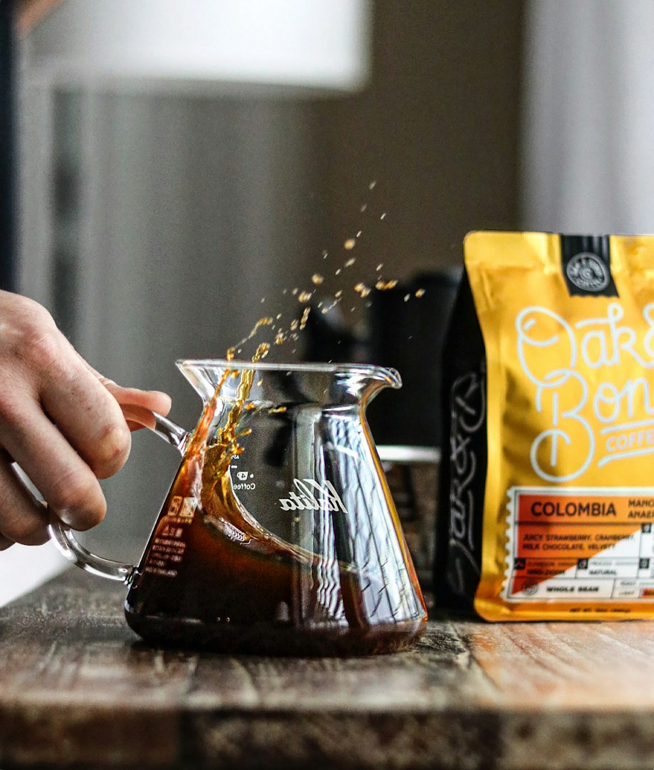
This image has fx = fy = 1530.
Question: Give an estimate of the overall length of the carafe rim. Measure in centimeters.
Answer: around 8.6 cm

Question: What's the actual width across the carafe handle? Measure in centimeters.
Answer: around 3.9 cm

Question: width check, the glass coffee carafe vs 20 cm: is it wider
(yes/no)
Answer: no

